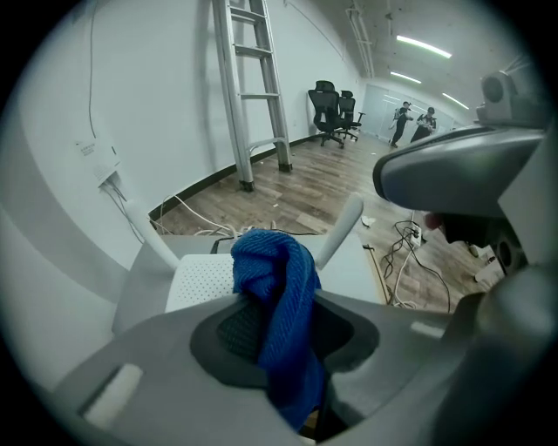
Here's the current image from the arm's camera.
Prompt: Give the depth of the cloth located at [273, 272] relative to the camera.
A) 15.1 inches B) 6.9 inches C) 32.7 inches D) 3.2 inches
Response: D) 3.2 inches

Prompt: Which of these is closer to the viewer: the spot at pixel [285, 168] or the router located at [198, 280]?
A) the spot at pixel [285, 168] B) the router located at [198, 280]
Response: B) the router located at [198, 280]

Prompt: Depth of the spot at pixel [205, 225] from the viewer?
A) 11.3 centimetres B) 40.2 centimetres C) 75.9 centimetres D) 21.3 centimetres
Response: C) 75.9 centimetres

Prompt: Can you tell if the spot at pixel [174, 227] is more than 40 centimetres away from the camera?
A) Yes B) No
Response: A) Yes

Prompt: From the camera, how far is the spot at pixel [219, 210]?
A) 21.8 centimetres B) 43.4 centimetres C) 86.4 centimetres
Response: C) 86.4 centimetres

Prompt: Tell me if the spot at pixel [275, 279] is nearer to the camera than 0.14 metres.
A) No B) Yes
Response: B) Yes

